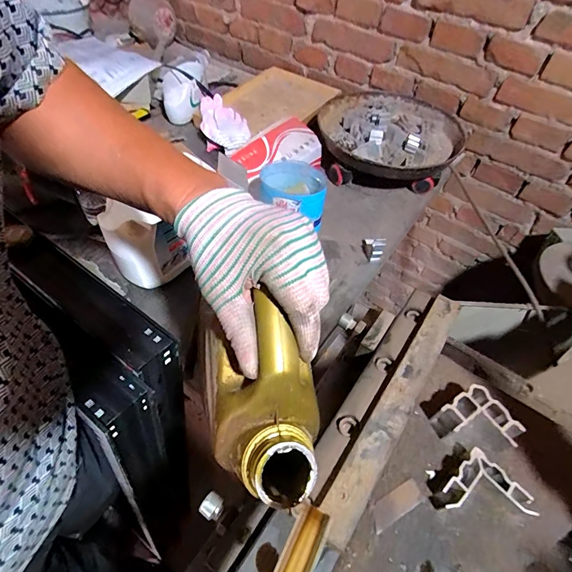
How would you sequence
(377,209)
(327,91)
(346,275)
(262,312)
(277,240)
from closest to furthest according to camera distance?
(277,240) → (262,312) → (346,275) → (377,209) → (327,91)

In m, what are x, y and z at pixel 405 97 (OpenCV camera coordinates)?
(0.297, -0.468, 0.881)

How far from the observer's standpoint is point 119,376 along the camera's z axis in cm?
43.9

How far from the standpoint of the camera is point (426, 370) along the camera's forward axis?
14.09 inches

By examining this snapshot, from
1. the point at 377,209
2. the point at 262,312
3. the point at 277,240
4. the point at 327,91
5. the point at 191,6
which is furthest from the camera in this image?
the point at 191,6

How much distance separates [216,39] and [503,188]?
37.81 inches

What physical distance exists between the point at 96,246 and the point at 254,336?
0.538 meters

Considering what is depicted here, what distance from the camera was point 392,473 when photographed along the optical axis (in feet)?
0.979

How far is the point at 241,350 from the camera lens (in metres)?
0.259

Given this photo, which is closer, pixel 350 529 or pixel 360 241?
pixel 350 529

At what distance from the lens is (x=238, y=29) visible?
3.485 feet

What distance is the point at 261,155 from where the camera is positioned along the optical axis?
0.736 metres

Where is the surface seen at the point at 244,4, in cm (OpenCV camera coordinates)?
(-11.9, -79.8, 100.8)

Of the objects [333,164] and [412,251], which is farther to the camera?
[412,251]

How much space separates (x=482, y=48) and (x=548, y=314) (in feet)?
1.947

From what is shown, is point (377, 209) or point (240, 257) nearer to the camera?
point (240, 257)

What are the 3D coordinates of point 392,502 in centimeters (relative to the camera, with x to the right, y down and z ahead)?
(8.6, 17.3, 28.4)

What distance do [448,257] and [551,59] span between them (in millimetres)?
566

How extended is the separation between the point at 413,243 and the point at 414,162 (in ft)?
1.578

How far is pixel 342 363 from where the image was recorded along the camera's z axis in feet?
1.465

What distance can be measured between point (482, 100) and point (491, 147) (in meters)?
0.115

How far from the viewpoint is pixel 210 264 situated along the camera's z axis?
0.846 feet

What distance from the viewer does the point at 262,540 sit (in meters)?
0.262
